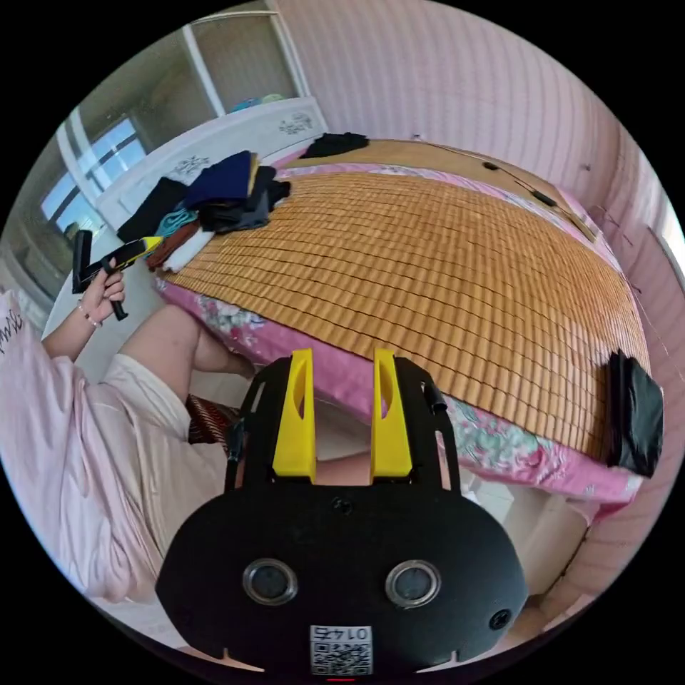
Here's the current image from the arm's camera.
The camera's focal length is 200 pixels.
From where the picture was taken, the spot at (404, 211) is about 0.483 metres away.
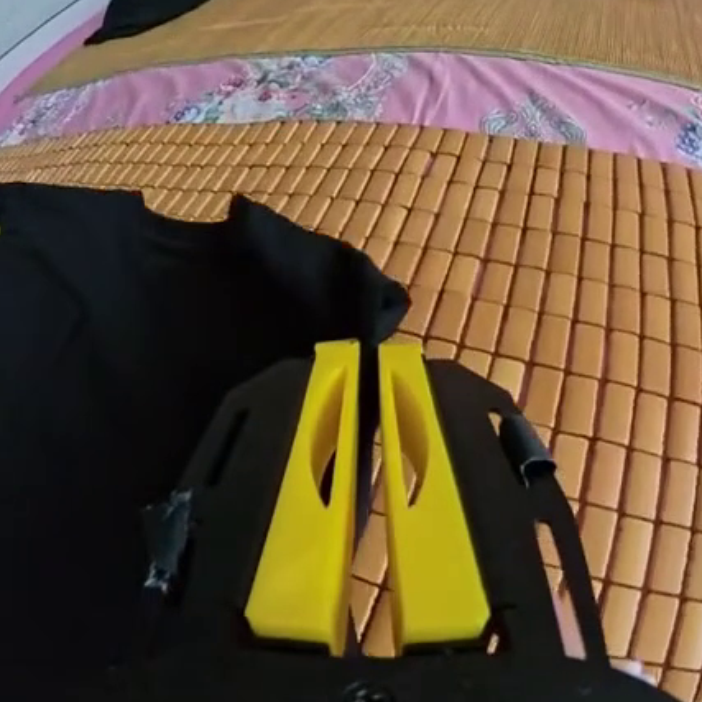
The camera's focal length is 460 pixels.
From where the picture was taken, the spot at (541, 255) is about 0.303 metres away.
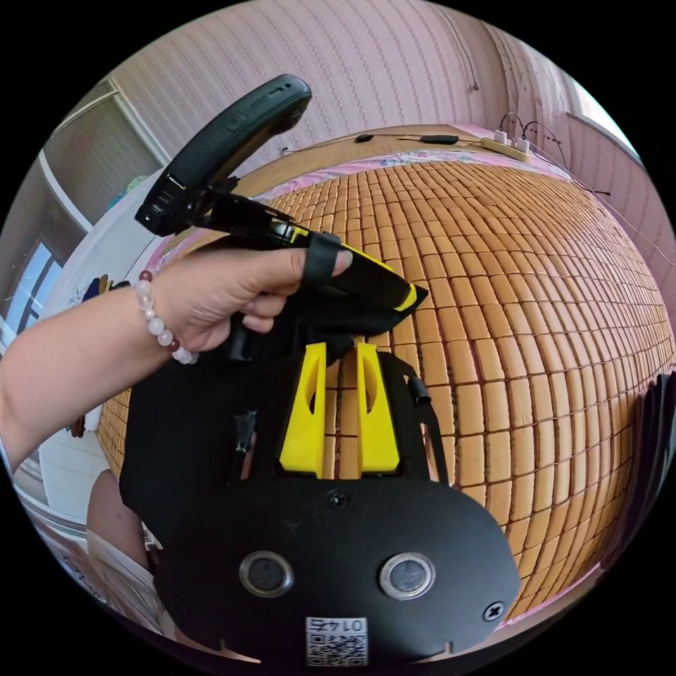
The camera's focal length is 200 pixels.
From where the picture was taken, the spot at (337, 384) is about 0.171 metres away.
